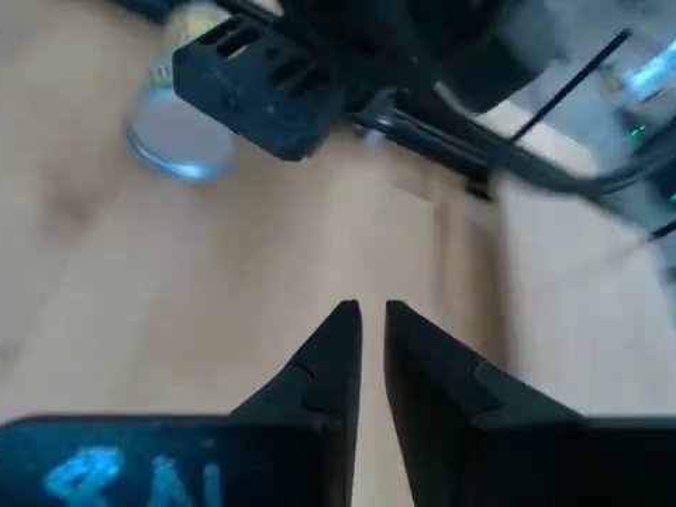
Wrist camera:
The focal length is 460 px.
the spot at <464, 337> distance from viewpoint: 34.6cm
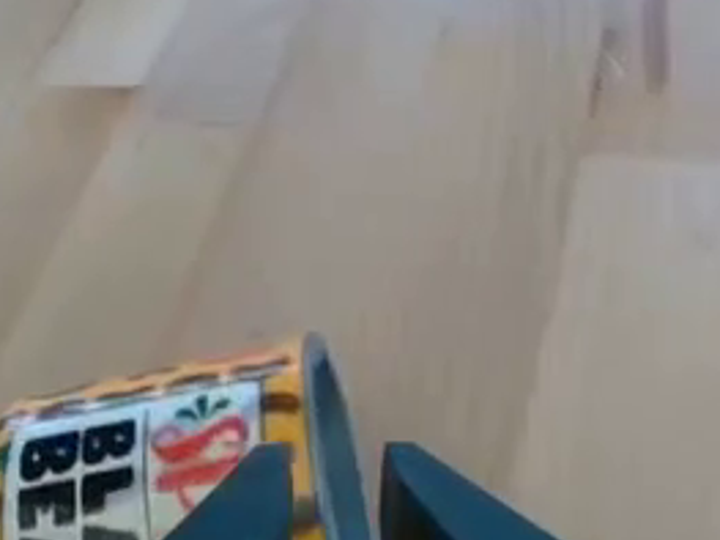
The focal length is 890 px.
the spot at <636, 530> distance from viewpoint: 18.1cm
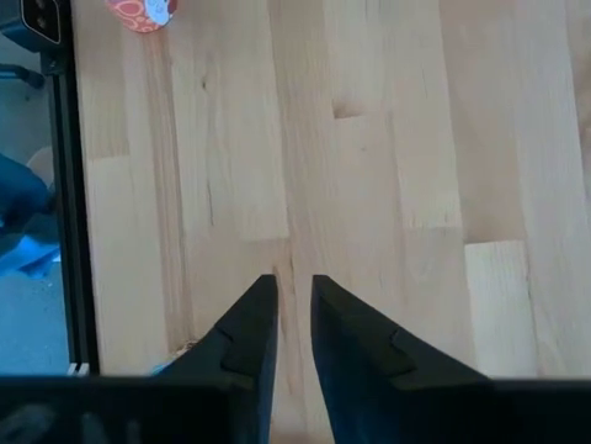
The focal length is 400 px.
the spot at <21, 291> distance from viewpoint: 119.2cm
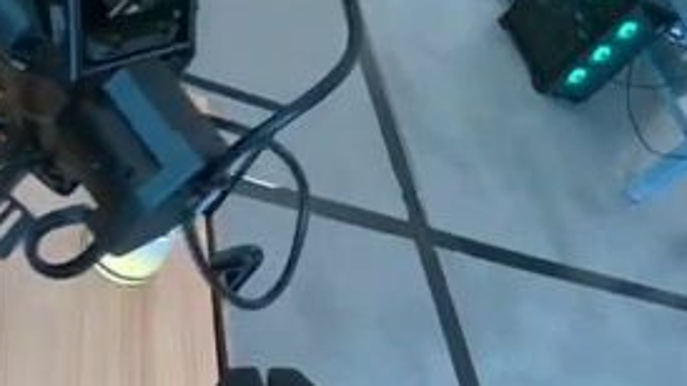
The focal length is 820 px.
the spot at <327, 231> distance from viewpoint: 228.3cm
